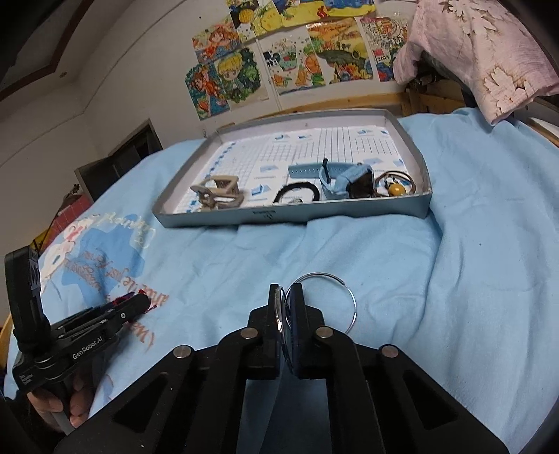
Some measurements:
Prompt: What's the depth of the spot at pixel (301, 386) in this frame in centimetres? Format: JSON
Response: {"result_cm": 9.1}

Prompt: Estimate how far from the lens the spot at pixel (220, 172) is. Answer in centimetres. Format: JSON
Response: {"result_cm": 32.8}

Prompt: Is the spot at pixel (397, 232) or the spot at pixel (176, 102) the nearer one? Format: JSON
Response: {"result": "spot at pixel (397, 232)"}

Prompt: Tell me how far into the scene the spot at pixel (247, 119) sits, measured from the camera. Answer in centimetres. Format: JSON
Response: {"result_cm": 112.1}

